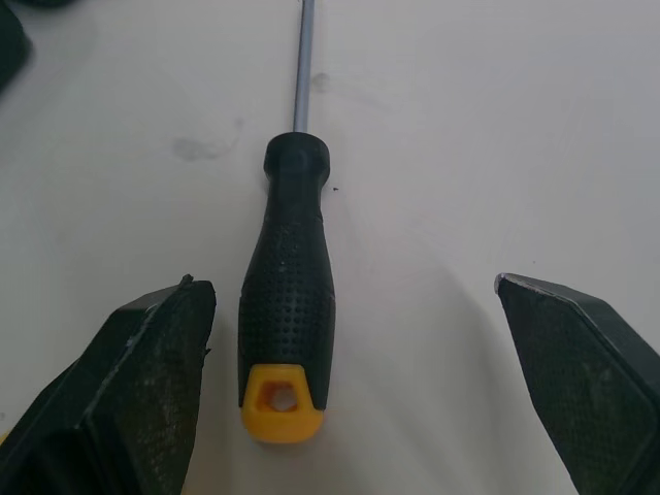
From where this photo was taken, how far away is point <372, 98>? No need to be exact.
Looks like 14 centimeters.

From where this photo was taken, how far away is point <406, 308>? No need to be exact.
Looks like 11 centimeters.

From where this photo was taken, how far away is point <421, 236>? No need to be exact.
Looks like 12 centimeters.

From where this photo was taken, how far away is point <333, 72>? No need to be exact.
Looks like 14 centimeters.

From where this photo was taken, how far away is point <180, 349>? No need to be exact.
Looks like 8 centimeters.

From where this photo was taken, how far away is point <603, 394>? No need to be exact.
Looks like 6 centimeters.

